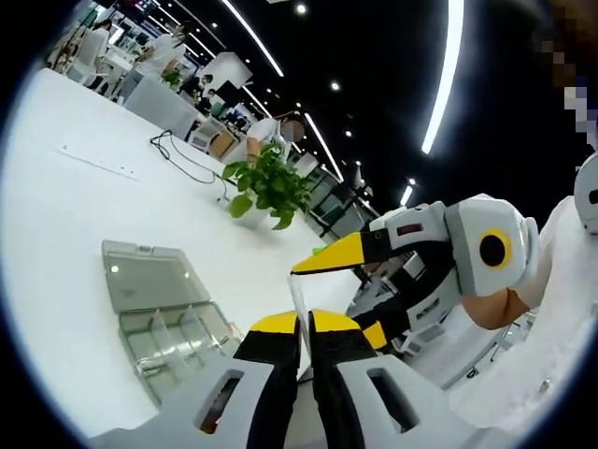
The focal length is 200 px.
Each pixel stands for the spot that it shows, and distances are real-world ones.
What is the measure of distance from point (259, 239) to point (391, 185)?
15.977ft

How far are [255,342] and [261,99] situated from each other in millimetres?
6196

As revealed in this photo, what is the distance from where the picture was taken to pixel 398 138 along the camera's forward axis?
3.20 metres

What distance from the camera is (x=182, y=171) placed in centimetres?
63.2

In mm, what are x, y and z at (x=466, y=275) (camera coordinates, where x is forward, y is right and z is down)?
(112, 129, 41)

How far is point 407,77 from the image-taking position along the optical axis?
184.3 cm

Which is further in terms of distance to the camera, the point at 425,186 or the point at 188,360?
the point at 425,186

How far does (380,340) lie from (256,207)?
2.038 ft

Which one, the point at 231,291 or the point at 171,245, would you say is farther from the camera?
the point at 231,291

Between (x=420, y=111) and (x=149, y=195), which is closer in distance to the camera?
(x=149, y=195)

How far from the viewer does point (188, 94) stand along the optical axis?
2550 mm

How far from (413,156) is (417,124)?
0.85 m

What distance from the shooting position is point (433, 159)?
284.2 centimetres

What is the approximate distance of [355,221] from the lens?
5432 millimetres

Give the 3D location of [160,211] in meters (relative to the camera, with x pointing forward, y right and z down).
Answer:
(0.372, -0.334, -0.027)

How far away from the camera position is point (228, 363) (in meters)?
0.05

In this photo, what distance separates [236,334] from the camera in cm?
24.5
